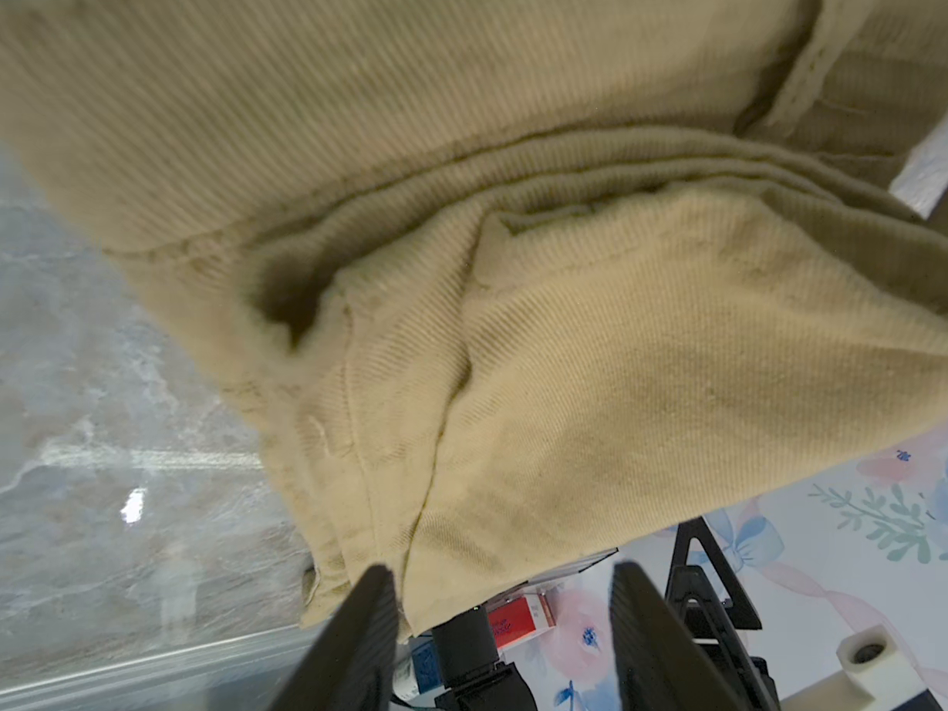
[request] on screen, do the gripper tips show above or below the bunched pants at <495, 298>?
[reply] below
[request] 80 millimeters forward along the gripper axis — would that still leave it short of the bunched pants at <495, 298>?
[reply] no
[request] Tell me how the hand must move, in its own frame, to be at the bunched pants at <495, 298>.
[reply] left 2 millimeters, up 38 millimeters, forward 32 millimeters
